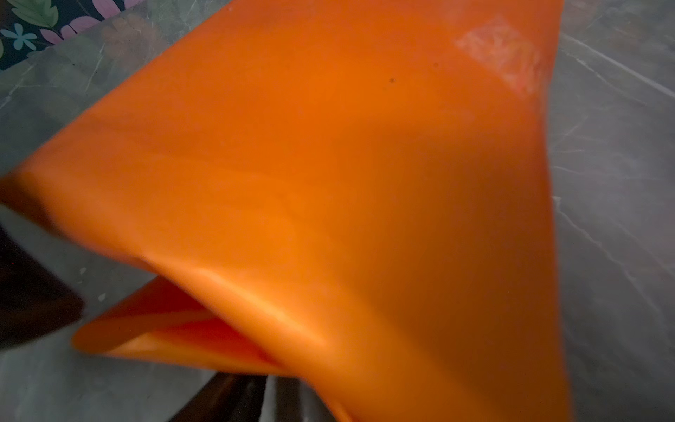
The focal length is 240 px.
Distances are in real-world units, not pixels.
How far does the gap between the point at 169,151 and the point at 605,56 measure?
10.69 inches

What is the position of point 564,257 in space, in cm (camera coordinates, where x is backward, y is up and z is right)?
(-10.8, -2.3, 9.7)

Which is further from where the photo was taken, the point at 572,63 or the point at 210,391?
the point at 572,63

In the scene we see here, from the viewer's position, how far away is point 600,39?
18.2 centimetres

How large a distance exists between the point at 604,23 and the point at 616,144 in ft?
0.443

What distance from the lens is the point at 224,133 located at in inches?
2.49

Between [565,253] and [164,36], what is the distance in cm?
45.0

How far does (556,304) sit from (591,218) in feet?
0.158

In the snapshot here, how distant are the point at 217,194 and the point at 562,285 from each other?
136 millimetres

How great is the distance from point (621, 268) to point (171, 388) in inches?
8.04

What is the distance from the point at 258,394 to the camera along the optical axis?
8.1 centimetres

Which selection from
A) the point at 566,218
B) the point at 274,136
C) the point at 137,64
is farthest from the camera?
the point at 137,64

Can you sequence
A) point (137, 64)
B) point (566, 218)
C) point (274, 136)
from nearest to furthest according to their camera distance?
1. point (274, 136)
2. point (566, 218)
3. point (137, 64)

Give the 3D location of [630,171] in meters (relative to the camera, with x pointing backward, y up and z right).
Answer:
(-0.124, 0.016, 0.147)

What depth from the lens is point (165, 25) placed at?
1.046ft

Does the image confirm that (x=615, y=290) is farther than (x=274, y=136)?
Yes

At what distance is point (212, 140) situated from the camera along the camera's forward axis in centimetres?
6.2

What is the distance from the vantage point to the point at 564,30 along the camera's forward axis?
0.193 meters

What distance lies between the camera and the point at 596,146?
0.134 m

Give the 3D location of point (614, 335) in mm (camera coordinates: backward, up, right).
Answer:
(-92, -48, 102)

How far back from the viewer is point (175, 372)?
10.6 centimetres

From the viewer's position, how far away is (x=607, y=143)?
0.439 ft

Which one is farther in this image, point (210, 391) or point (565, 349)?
point (565, 349)
